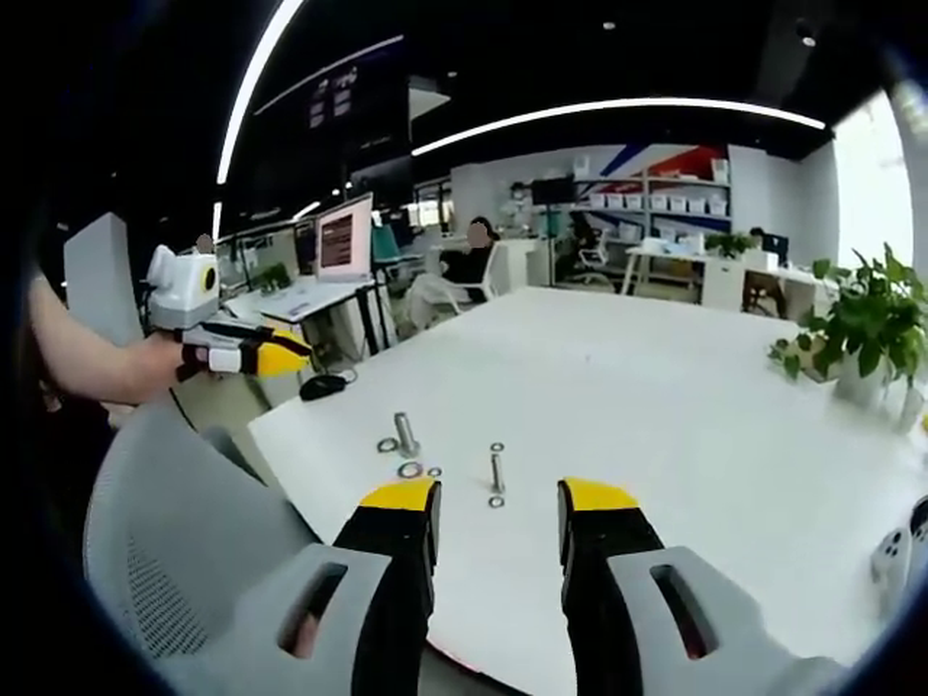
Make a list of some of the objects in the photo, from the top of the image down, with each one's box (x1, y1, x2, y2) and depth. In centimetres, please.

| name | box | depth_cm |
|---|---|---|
| white storage bin | [670, 196, 687, 213] | 384.9 |
| white storage bin | [709, 199, 728, 216] | 342.5 |
| green potted plant | [705, 232, 757, 260] | 233.8 |
| black computer mouse | [299, 374, 348, 402] | 58.5 |
| silver metal bolt | [394, 412, 420, 458] | 40.8 |
| metal washer | [377, 436, 399, 454] | 43.9 |
| metal washer | [397, 461, 423, 480] | 38.8 |

